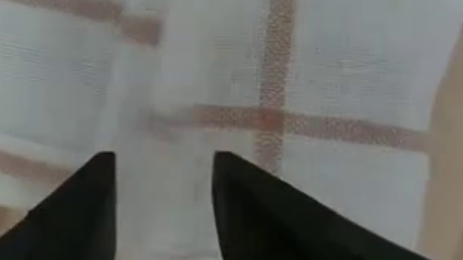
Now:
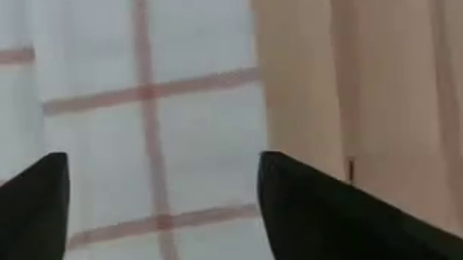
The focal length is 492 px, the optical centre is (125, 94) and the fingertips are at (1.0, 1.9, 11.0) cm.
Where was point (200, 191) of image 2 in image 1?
[340, 88]
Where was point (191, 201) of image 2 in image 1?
[318, 101]
